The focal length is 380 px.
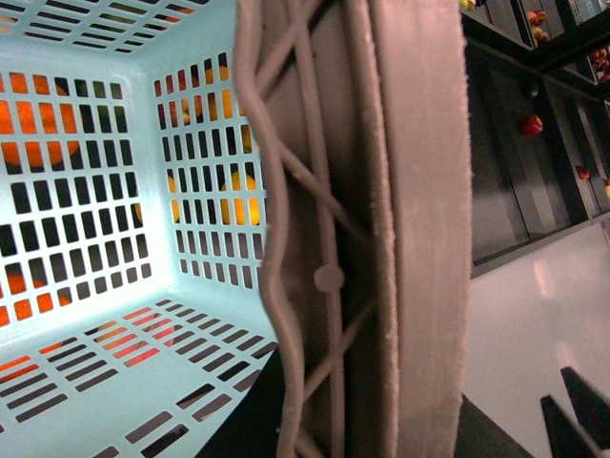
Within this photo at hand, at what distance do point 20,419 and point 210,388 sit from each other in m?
0.105

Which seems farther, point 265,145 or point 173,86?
point 173,86

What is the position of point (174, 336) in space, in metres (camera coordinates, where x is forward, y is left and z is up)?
(0.283, 0.097, -0.077)

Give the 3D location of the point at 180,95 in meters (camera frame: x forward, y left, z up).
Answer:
(0.292, 0.096, 0.106)

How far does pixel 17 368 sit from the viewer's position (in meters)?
0.251

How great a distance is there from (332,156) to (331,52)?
1.9cm

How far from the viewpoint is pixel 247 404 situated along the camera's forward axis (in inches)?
3.13

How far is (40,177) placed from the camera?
0.880ft

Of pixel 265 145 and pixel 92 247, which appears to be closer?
pixel 265 145

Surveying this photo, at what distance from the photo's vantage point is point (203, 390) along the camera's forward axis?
230 mm

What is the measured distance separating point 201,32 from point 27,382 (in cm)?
25.6

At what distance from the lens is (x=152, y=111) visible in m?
0.314

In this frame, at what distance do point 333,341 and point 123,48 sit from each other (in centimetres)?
29.3

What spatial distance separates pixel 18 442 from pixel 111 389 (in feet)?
0.158

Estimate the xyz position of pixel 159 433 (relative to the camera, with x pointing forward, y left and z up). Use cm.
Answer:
(20.2, 7.7, -10.7)

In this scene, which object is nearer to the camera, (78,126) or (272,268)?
(272,268)

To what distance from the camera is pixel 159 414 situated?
215 millimetres

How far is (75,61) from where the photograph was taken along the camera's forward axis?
0.905 ft

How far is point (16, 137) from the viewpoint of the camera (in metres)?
0.257

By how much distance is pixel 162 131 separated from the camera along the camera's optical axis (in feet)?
1.026

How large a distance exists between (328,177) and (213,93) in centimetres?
23.3
